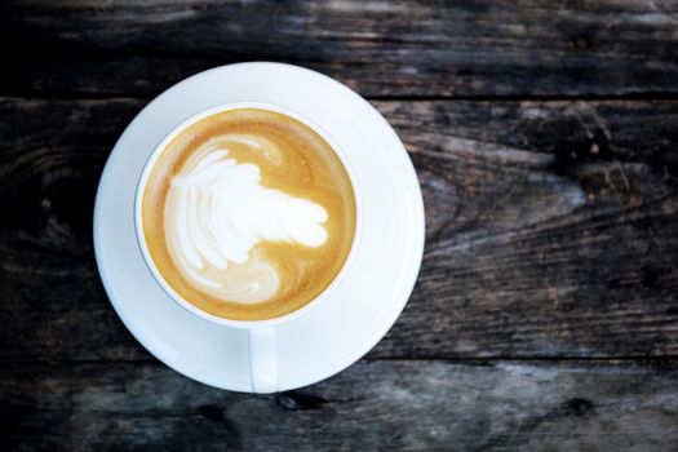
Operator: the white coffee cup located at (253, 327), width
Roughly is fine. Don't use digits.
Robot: nine centimetres
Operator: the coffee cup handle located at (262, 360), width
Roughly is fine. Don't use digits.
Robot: one centimetre
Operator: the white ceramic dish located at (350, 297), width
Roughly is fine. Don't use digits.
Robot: fifteen centimetres
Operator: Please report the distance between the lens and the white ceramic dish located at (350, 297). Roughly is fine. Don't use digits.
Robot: fifty centimetres
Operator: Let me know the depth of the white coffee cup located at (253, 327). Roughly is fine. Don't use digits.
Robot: forty-six centimetres
